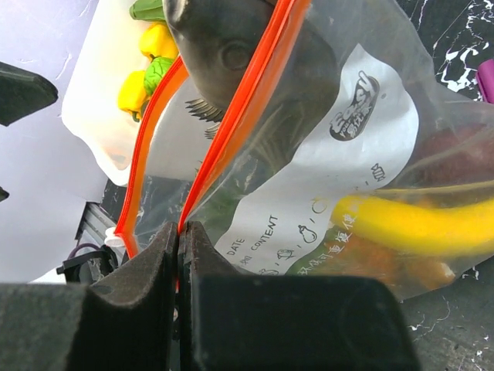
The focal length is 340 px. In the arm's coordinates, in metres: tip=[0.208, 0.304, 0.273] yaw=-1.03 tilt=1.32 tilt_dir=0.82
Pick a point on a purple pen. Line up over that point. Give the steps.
Purple pen: pixel (488, 76)
Spot straight below the gripper: (385, 262)
Offset right in the image ≈ 0.110 m
Offset up in the image ≈ 0.142 m
Image right, in the arm's axes = (cos(yaw), sin(yaw)) = (cos(-1.03), sin(-1.03)) = (0.515, -0.857)
Image up, in the arm's axes = (-sin(yaw), cos(yaw)) = (0.857, 0.515)
Move = offset right × image right + offset up × image up = 0.110 × (0.515, -0.857) + 0.142 × (0.857, 0.515) = (0.178, -0.021) m
New position = tip + move = (0.208, 0.304) + (0.178, -0.021) = (0.386, 0.283) m
Distance to move = √(0.178² + (-0.021)²) = 0.179 m
Lined up before moving (within 0.02 m)? 0.179 ≥ 0.02, so no
